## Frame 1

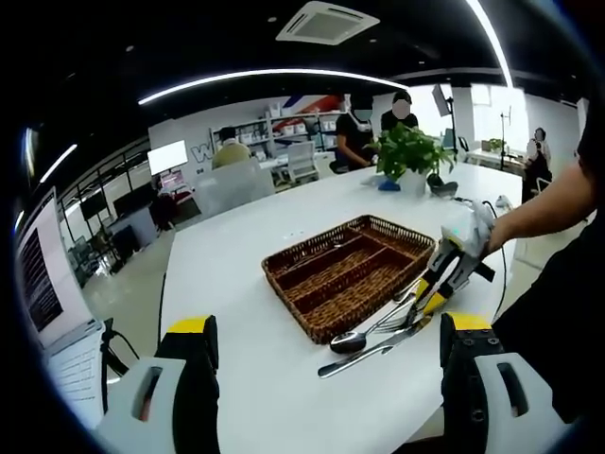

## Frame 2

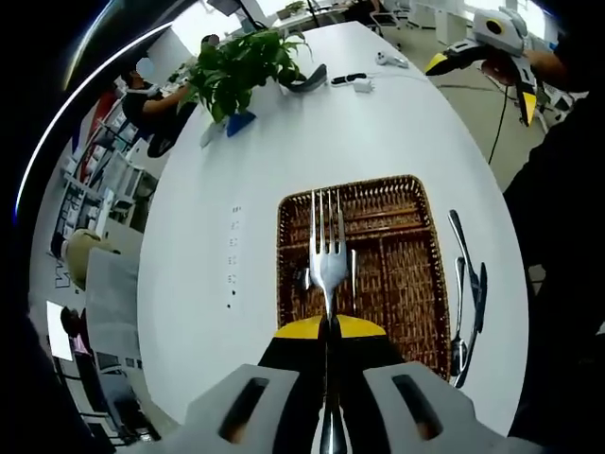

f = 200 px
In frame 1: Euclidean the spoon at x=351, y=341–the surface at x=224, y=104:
5.868 m
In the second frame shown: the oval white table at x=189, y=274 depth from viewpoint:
0.440 m
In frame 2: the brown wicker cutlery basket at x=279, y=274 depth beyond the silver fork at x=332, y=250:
0.184 m
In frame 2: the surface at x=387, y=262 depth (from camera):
0.309 m
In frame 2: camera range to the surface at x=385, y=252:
0.315 m
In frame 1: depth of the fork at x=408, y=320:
0.305 m
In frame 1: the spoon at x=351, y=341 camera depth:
0.271 m
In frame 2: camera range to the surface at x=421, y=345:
0.250 m
